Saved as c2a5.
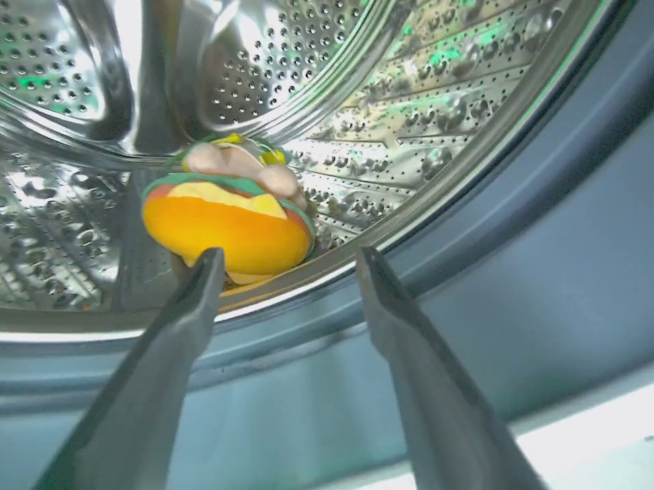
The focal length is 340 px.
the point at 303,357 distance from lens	16cm
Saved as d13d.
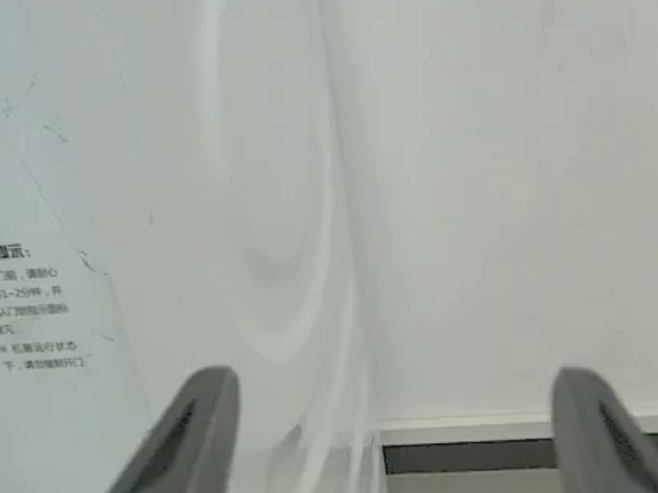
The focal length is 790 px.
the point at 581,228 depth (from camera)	75cm
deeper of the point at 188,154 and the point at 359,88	the point at 359,88
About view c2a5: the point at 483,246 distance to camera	14cm
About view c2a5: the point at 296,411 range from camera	14cm
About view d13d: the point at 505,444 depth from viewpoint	84cm
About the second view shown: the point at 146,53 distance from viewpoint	31cm
